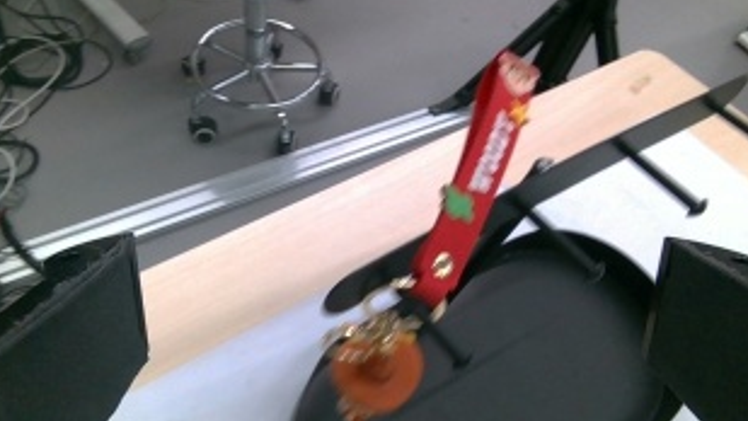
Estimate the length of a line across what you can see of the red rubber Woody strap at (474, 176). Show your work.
True span ~ 9.3 cm
Edge pixels: (427, 304), (518, 59)
Span in the image = sqrt((518 - 427)**2 + (304 - 59)**2) = 261 px
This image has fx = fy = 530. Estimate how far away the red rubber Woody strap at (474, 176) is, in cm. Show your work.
Distance from the camera = focal length * true span / span in the image = 530 * 9.3 / 261 = 18.9 cm
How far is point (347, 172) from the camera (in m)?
1.283
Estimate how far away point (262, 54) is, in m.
1.229
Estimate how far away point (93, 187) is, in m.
1.167
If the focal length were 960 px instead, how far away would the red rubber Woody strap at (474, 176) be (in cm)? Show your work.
Distance from the camera = focal length * true span / span in the image = 960 * 9.3 / 261 = 34.2 cm
